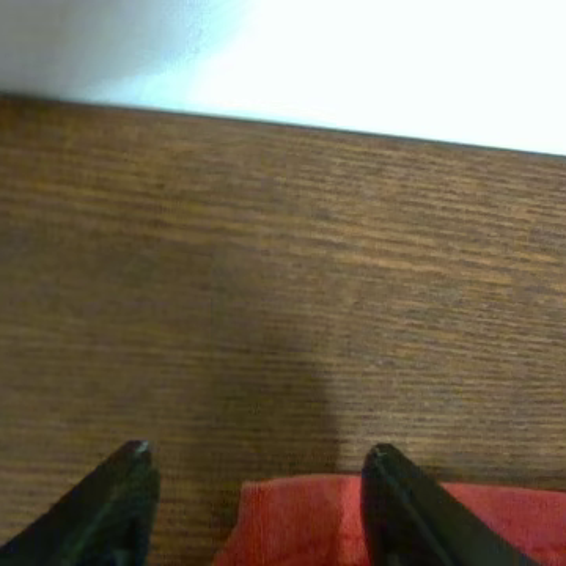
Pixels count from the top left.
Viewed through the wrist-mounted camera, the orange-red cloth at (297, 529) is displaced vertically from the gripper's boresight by 1.6 centimetres down.
